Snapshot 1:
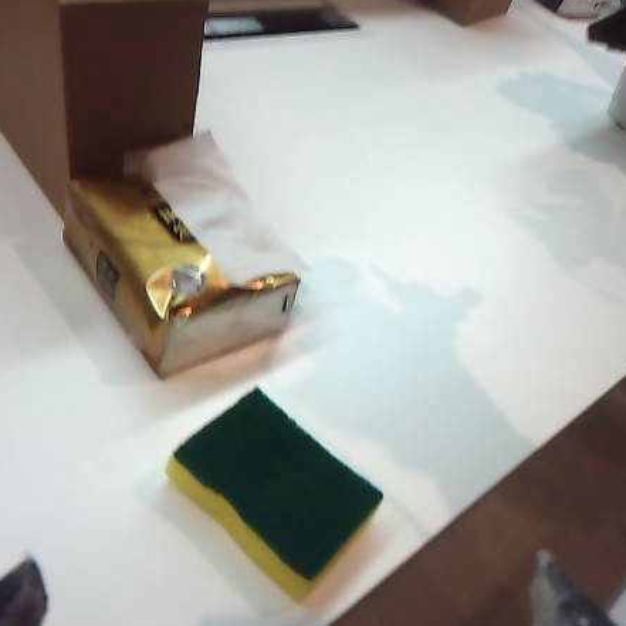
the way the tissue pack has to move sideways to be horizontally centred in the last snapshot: right.
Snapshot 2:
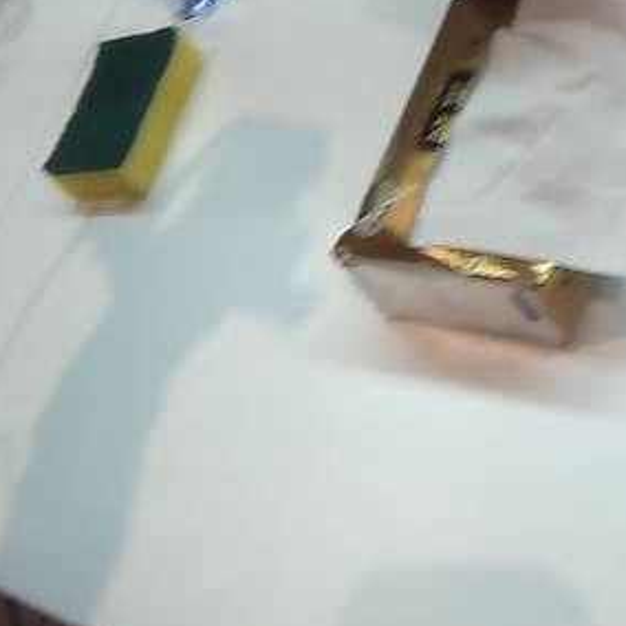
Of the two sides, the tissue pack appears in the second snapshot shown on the right.
